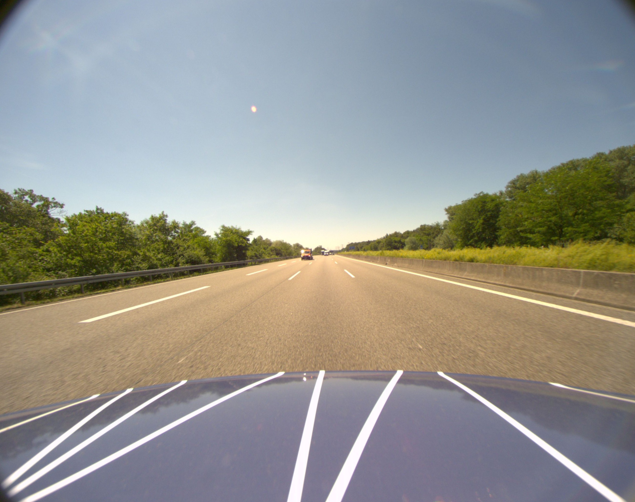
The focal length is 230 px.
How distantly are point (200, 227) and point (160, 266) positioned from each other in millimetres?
14622

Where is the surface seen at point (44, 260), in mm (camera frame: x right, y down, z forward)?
(-16366, 574, 14163)

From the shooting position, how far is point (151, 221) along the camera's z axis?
25317mm

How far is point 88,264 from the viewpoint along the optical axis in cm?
1342

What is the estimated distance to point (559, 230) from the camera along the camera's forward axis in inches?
1250

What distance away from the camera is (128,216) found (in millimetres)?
17765

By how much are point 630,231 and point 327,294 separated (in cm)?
5969

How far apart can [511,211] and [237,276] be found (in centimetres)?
4470

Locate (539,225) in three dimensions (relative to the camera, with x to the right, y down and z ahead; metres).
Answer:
(31.52, -3.58, 31.91)

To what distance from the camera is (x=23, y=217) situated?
33.4 m

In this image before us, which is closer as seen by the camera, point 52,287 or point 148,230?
point 52,287

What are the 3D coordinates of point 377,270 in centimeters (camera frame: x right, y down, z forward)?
(486, 159, 1836)

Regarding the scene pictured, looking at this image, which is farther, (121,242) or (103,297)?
(121,242)

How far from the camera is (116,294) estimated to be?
1082 cm

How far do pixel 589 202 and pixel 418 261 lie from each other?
31552 millimetres

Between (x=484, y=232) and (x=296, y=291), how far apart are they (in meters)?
48.2

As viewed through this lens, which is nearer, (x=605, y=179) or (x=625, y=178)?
(x=605, y=179)

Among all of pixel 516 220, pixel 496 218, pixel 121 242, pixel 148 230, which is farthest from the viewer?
pixel 496 218

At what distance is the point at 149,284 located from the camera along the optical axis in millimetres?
14056

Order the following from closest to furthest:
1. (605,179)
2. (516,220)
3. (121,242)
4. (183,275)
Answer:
(121,242), (183,275), (605,179), (516,220)

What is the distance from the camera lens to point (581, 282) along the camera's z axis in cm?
612

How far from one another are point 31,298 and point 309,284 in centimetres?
1150

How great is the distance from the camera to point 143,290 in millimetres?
12013
